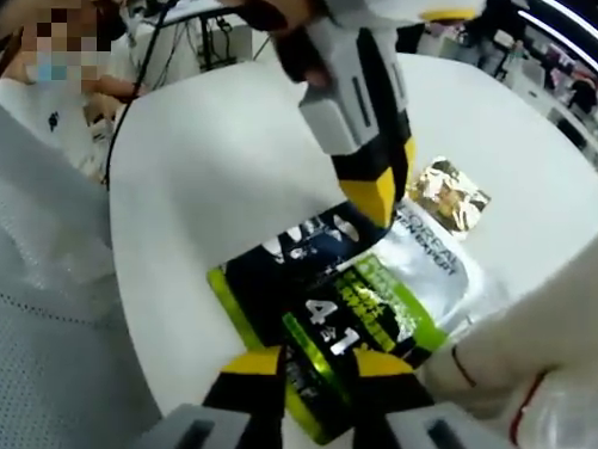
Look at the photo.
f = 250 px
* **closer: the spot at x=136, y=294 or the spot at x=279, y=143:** The spot at x=136, y=294.
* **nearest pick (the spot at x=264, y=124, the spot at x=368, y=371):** The spot at x=368, y=371.
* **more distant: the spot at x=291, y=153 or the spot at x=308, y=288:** The spot at x=291, y=153.
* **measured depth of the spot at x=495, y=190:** 206 mm.
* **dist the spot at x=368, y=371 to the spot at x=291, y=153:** 180 mm.
